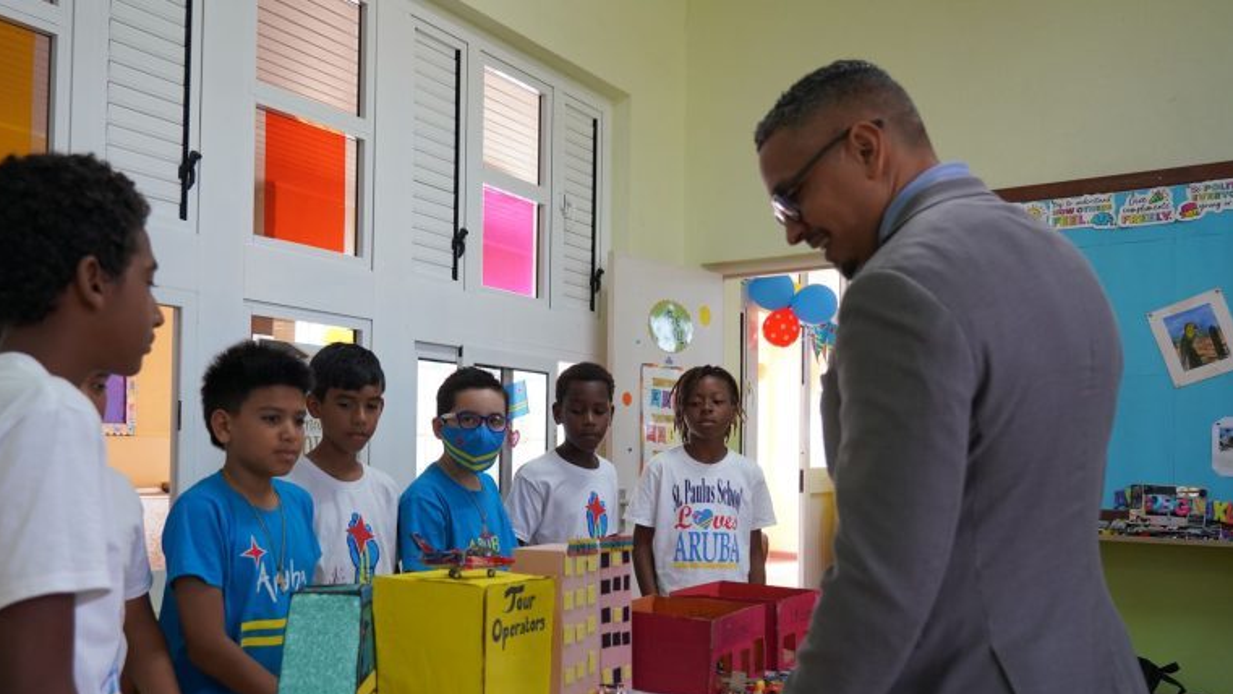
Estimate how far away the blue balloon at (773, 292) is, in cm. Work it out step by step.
Opposite edges: (745, 292), (795, 292)
Actual size ≈ 28.0 cm
Size in pixels = 795 - 745 = 50 px
Focal length ≈ 970 px
Depth = focal length · actual size / size in pixels = 970 · 28.0 / 50 = 543.2 cm
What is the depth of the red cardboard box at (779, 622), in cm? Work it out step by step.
Opposite edges: (674, 593), (815, 607)
Actual size ≈ 31.9 cm
Size in pixels = √((815 - 674)² + (607 - 593)²) = 142 px
Depth = focal length · actual size / size in pixels = 970 · 31.9 / 142 = 217.9 cm
